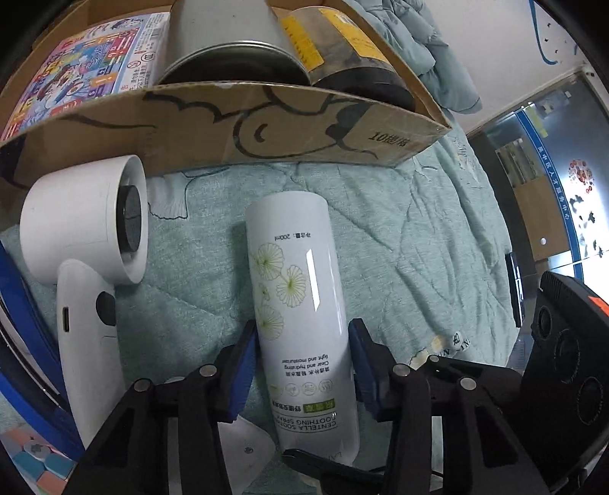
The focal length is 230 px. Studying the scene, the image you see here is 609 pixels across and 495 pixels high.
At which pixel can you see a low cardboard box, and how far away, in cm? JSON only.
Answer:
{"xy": [267, 122], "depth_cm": 10.6}

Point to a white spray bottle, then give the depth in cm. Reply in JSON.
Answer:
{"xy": [297, 289], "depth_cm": 10.2}

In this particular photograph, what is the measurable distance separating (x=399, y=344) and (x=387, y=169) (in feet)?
0.560

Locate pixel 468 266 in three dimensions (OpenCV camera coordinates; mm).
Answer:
(225, 2, 265)

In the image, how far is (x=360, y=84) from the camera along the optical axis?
10.4 centimetres

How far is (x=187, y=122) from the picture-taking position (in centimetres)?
8.5

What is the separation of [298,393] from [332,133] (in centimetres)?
14.9

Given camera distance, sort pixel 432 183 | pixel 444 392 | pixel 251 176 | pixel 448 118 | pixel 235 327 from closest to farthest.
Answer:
pixel 444 392
pixel 235 327
pixel 251 176
pixel 432 183
pixel 448 118

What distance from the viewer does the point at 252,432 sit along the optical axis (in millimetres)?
103

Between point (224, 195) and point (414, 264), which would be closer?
point (224, 195)

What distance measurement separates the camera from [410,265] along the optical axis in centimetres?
20.6

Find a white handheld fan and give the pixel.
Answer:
[84, 236]

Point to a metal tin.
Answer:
[228,50]

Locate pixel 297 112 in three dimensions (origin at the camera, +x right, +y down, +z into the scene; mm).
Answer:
(-4, -79, 103)

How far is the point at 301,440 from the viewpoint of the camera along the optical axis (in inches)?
3.65

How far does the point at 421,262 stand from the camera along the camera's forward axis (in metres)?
0.214

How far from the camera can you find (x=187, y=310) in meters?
0.117

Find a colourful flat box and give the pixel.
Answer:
(76, 76)

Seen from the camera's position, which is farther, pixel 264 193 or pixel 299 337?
pixel 264 193

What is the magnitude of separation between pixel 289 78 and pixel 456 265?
26.9cm

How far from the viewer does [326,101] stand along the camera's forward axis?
99 mm

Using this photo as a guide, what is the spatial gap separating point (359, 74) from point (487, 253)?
34.8 centimetres

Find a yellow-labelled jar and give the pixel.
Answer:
(343, 50)
